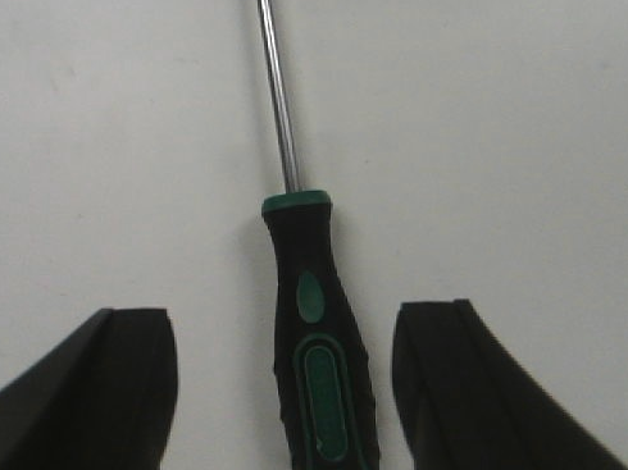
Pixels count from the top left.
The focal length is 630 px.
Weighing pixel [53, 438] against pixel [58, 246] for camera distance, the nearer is pixel [53, 438].
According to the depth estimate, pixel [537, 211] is 25 cm from the camera.
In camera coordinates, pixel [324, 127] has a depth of 25 cm.
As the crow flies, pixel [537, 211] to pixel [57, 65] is 20 cm.
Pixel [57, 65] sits 25 cm from the camera.
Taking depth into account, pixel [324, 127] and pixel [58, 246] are 11 cm apart.
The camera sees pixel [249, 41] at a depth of 25 cm.
